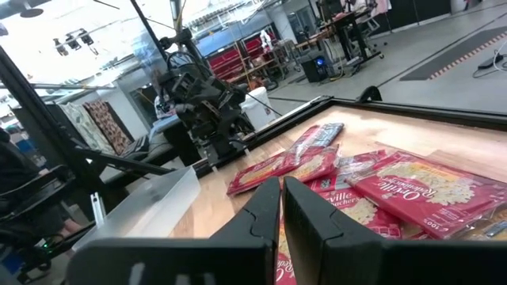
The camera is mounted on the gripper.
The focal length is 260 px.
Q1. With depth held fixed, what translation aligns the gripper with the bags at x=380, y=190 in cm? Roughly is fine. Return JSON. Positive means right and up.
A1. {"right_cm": 15, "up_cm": -12}

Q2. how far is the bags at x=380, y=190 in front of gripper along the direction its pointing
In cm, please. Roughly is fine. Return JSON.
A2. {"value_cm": 20}

